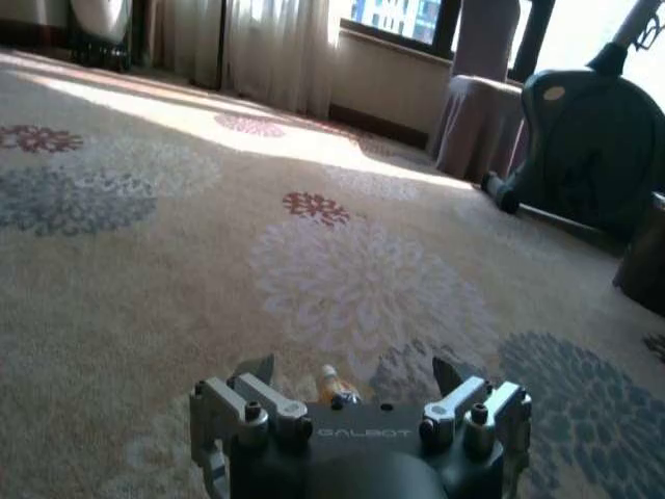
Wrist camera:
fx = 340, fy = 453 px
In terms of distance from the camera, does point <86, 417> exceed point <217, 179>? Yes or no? No.
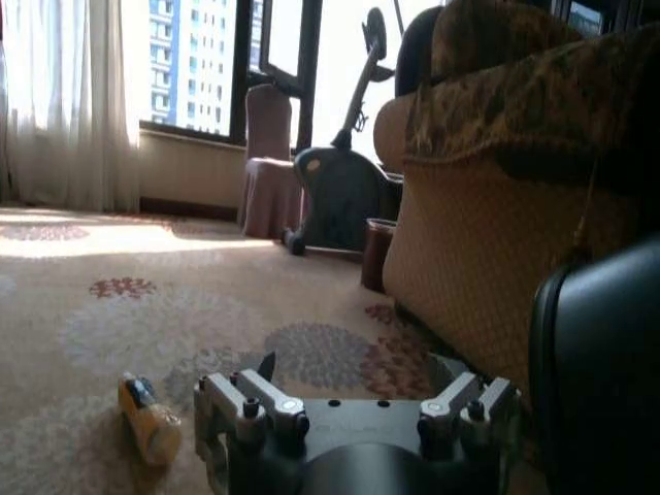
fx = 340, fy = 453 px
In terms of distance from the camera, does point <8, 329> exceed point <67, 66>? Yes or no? No.
